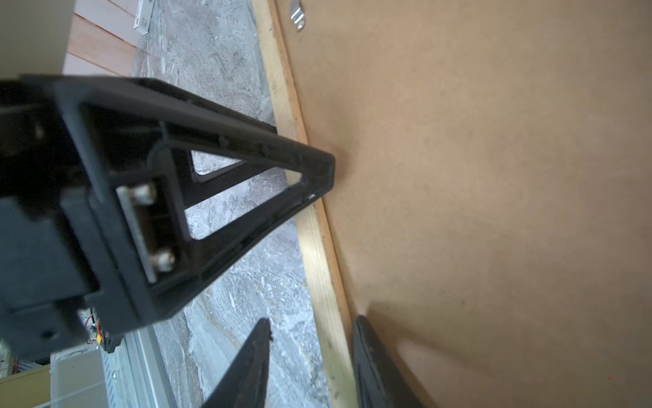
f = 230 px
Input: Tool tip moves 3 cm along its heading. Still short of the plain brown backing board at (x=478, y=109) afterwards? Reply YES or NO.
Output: NO
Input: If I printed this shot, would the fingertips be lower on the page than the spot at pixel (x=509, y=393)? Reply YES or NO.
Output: NO
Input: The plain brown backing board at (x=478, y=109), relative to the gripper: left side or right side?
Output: right
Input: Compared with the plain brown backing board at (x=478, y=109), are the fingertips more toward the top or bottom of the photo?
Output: bottom
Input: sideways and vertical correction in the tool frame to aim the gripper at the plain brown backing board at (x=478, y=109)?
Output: right: 5.8 cm / up: 7.9 cm
